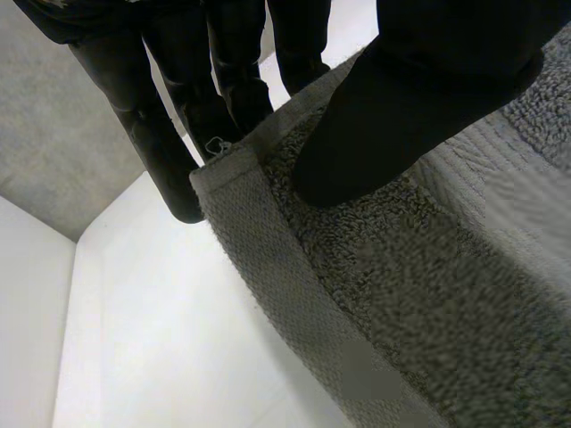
[request] Camera distance of the surface at column 56, row 278? Roughly is fine.
[reply] ~21in
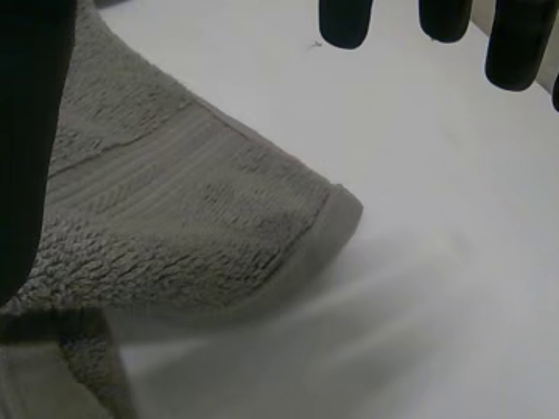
[request] Camera distance of the surface at column 254, row 301? Roughly is fine.
[reply] ~12in
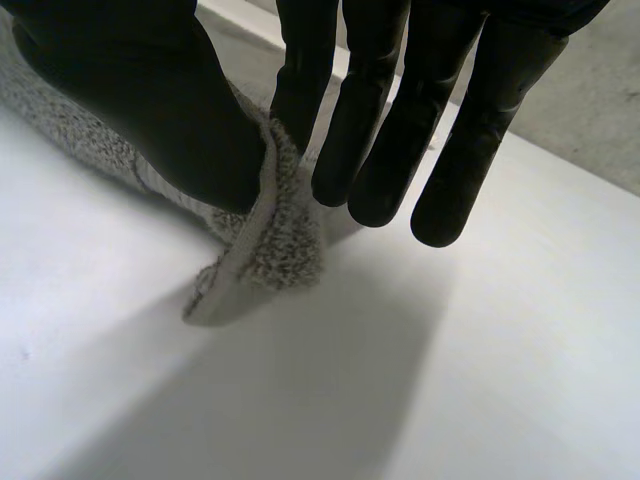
[request] Camera distance of the surface at column 622, row 113? Roughly is fine.
[reply] ~21in
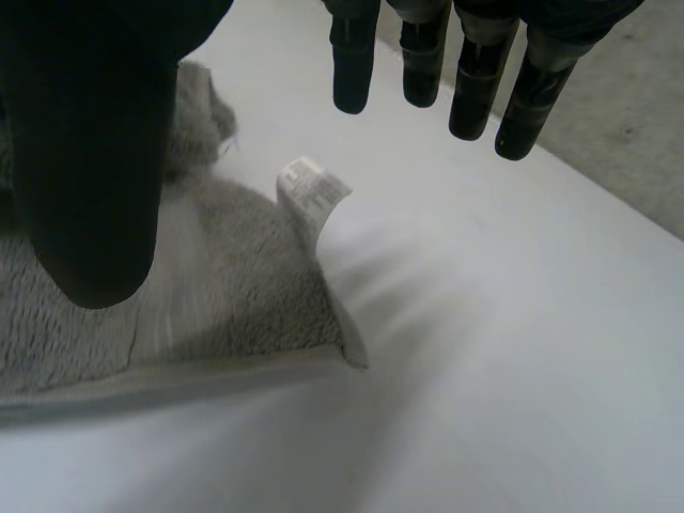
[request] Camera distance of the surface at column 563, row 215? Roughly is fine.
[reply] ~19in
